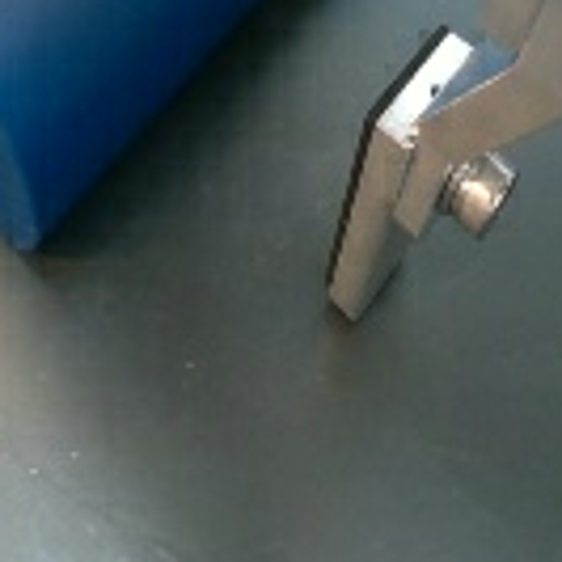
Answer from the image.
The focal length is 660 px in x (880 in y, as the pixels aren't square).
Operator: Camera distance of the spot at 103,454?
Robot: 117 millimeters or so.
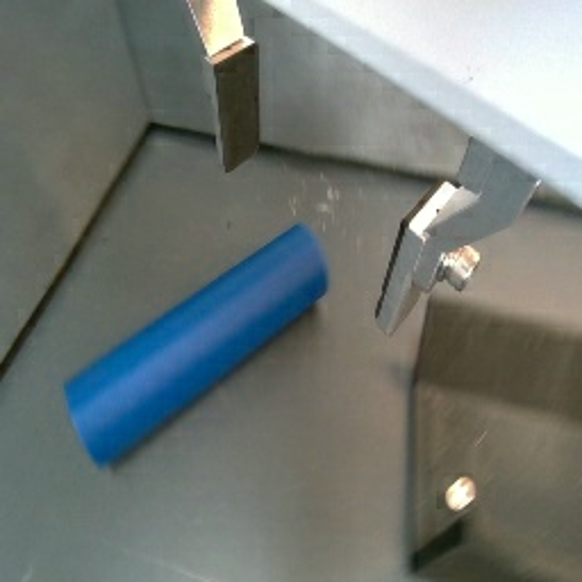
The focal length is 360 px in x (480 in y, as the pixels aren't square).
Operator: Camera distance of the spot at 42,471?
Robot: 195 millimeters or so.
